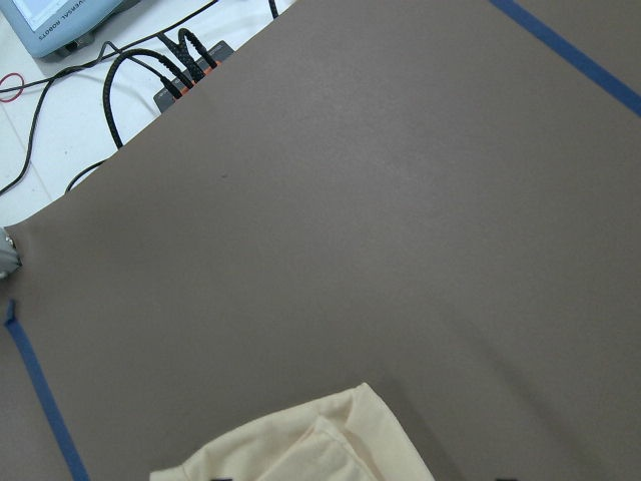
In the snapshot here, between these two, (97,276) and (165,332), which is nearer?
(165,332)

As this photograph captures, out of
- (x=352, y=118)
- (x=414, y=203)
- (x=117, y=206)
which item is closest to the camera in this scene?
(x=414, y=203)

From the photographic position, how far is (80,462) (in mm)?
290

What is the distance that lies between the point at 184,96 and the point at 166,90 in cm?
13.9

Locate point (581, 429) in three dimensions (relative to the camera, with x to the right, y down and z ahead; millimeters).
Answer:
(127, 93, 226)

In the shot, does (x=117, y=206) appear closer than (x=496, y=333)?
No

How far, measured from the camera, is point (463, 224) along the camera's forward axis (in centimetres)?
26.9

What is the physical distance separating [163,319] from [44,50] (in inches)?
15.95

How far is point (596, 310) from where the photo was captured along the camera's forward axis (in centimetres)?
23.9

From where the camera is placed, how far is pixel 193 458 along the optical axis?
27.0 cm

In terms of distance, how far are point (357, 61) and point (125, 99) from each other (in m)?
0.304

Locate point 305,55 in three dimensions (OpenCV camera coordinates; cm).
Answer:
(-1.1, -13.1, 33.1)

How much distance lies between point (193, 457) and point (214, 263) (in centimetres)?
11.7

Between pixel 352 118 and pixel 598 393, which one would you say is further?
pixel 352 118

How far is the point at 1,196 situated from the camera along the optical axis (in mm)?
516

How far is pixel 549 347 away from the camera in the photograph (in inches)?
9.43

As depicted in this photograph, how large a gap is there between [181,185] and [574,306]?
25.7cm

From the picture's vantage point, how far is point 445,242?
0.269 m

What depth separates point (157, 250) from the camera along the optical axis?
318mm

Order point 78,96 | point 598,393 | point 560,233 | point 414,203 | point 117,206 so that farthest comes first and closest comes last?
1. point 78,96
2. point 117,206
3. point 414,203
4. point 560,233
5. point 598,393

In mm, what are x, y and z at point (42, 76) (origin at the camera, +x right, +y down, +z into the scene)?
(-334, -194, 552)

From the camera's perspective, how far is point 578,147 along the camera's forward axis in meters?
0.264
